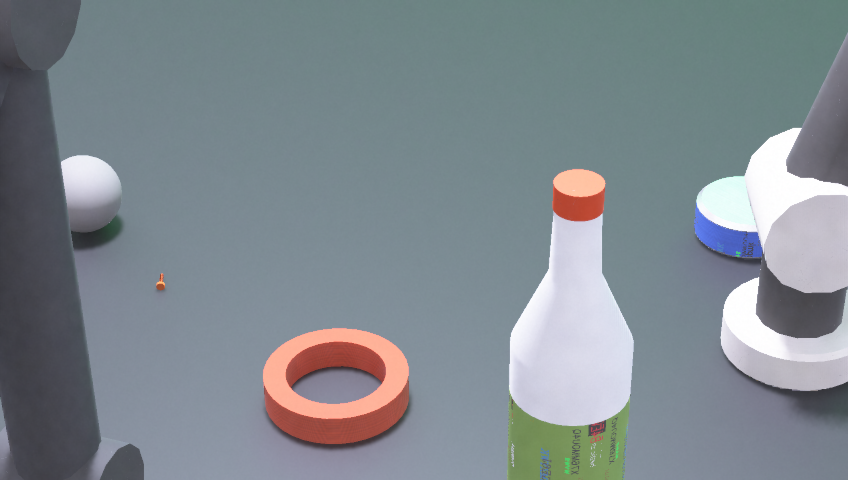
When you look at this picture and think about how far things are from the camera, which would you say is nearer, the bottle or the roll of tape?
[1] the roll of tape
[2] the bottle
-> [2] the bottle
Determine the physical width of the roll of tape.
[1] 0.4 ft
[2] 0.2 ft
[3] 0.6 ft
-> [1] 0.4 ft
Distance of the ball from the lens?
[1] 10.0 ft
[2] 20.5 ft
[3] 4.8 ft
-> [3] 4.8 ft
